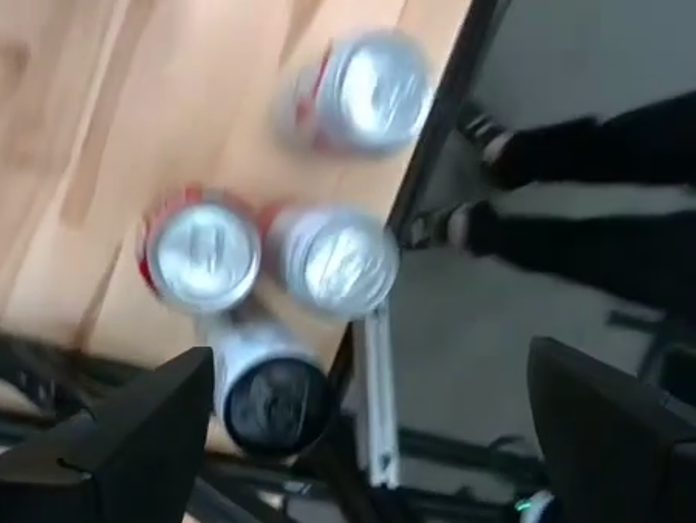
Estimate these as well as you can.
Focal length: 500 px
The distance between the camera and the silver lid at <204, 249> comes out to 0.240 metres.
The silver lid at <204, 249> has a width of 0.052 metres.
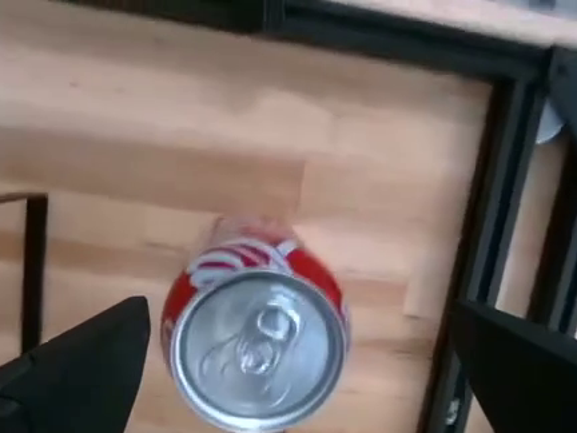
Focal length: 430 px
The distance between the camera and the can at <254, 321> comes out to 0.145 metres.
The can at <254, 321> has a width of 0.066 metres.
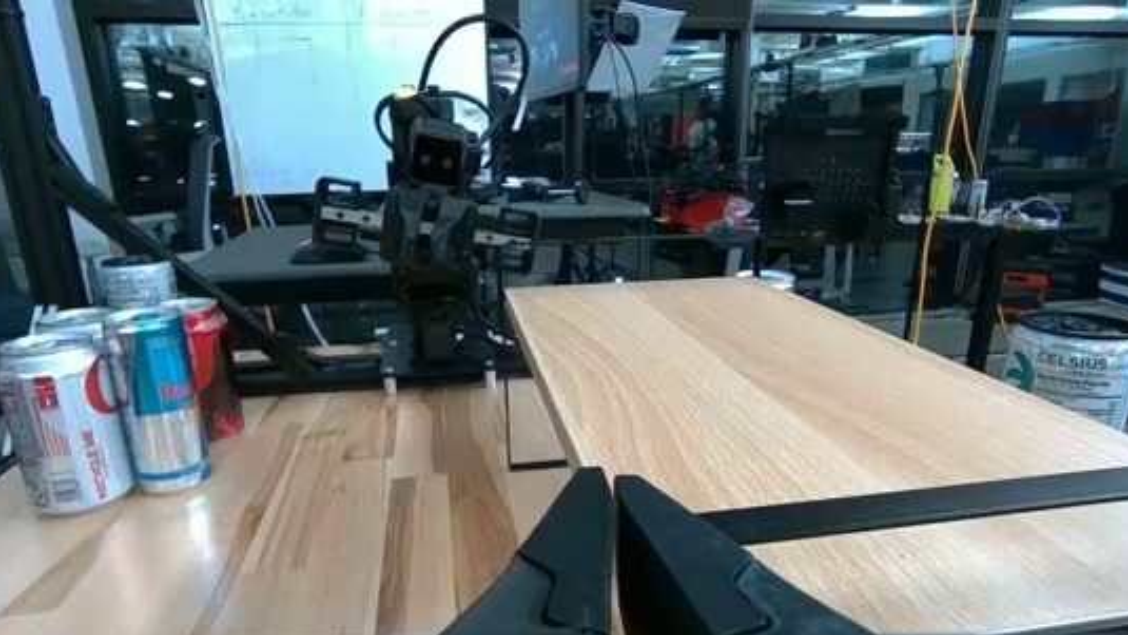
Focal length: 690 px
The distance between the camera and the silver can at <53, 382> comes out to 0.455 metres.
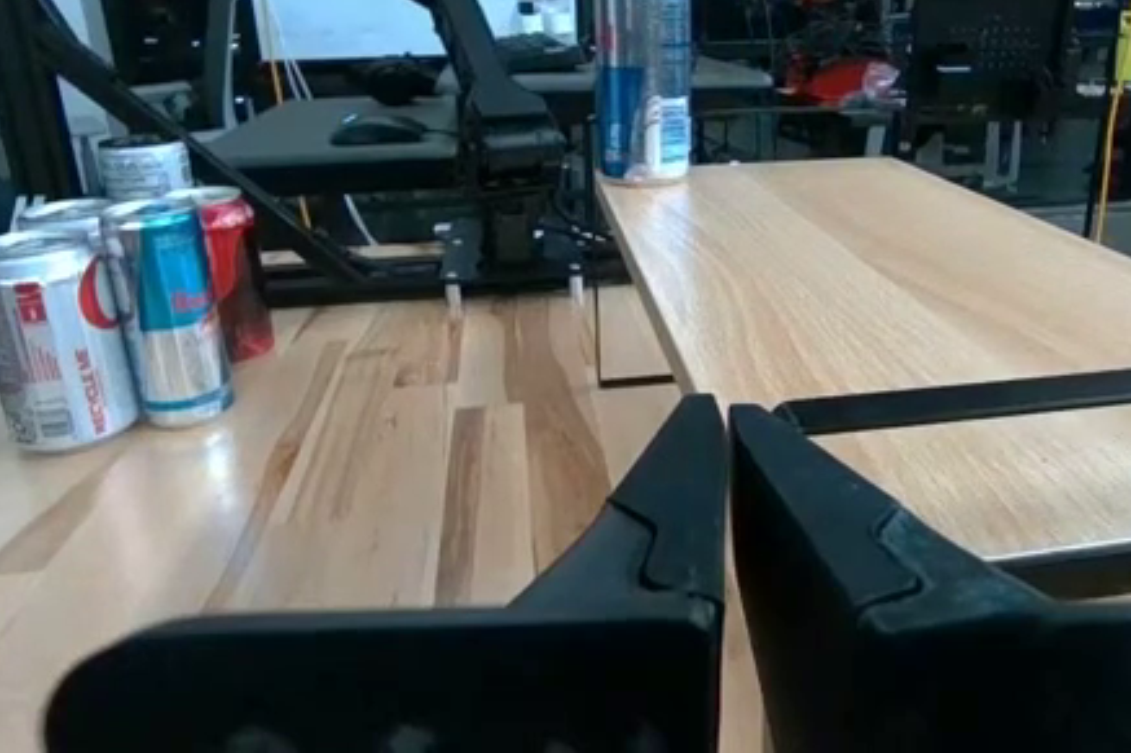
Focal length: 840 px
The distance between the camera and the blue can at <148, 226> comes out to 0.494 metres.
